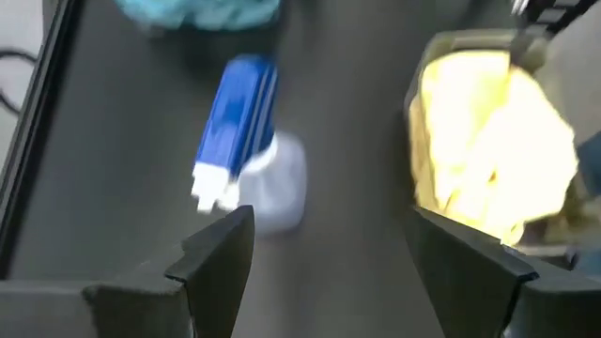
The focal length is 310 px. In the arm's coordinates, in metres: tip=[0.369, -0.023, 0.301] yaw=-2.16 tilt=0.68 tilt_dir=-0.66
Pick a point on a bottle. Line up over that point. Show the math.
Bottle: pixel (237, 149)
Where the gripper would land: (300, 262)
Gap right in the image ≈ -0.041 m
Gap up in the image ≈ 0.041 m
Image right, in the arm's axes = (cos(yaw), sin(yaw)) = (cos(-2.16), sin(-2.16)) = (-0.556, -0.831)
Image up, in the arm's axes = (-sin(yaw), cos(yaw)) = (0.831, -0.556)
Move = gap right × image right + gap up × image up = -0.041 × (-0.556, -0.831) + 0.041 × (0.831, -0.556) = (0.057, 0.011) m
New position = tip + move = (0.369, -0.023) + (0.057, 0.011) = (0.426, -0.012) m
Length of the move = √(0.057² + 0.011²) = 0.058 m
Lined up before moving (within 0.02 m)? 0.058 ≥ 0.02, so no
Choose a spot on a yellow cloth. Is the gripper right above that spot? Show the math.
Yellow cloth: pixel (495, 161)
Where the gripper would land: (300, 262)
Gap right in the image ≈ 0.200 m
Gap up in the image ≈ 0.095 m
Image right, in the arm's axes = (cos(yaw), sin(yaw)) = (cos(-2.16), sin(-2.16)) = (-0.556, -0.831)
Image up, in the arm's axes = (-sin(yaw), cos(yaw)) = (0.831, -0.556)
Move = gap right × image right + gap up × image up = 0.200 × (-0.556, -0.831) + 0.095 × (0.831, -0.556) = (-0.032, -0.219) m
New position = tip + move = (0.369, -0.023) + (-0.032, -0.219) = (0.337, -0.242) m
Length of the move = √((-0.032)² + (-0.219)²) = 0.221 m
Lined up (within 0.02 m)? 0.221 ≥ 0.02, so no
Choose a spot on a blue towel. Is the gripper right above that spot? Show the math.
Blue towel: pixel (211, 14)
Where the gripper would land: (300, 262)
Gap right in the image ≈ -0.132 m
Gap up in the image ≈ 0.348 m
Image right, in the arm's axes = (cos(yaw), sin(yaw)) = (cos(-2.16), sin(-2.16)) = (-0.556, -0.831)
Image up, in the arm's axes = (-sin(yaw), cos(yaw)) = (0.831, -0.556)
Move = gap right × image right + gap up × image up = -0.132 × (-0.556, -0.831) + 0.348 × (0.831, -0.556) = (0.363, -0.084) m
New position = tip + move = (0.369, -0.023) + (0.363, -0.084) = (0.732, -0.107) m
Length of the move = √(0.363² + (-0.084)²) = 0.373 m
Lined up (within 0.02 m)? 0.373 ≥ 0.02, so no
